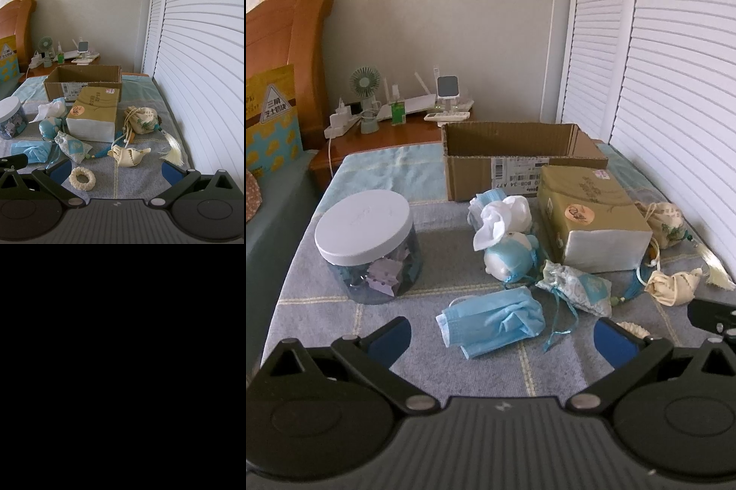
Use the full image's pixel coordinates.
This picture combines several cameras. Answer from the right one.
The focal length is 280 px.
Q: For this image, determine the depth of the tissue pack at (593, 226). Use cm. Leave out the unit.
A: 25.1
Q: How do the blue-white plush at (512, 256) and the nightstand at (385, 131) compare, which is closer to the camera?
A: blue-white plush
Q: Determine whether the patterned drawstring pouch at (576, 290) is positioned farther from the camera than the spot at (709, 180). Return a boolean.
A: False
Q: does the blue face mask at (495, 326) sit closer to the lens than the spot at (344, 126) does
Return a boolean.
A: True
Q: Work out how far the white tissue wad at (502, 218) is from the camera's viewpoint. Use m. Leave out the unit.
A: 0.248
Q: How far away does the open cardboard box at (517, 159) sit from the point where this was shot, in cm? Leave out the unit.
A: 33.9
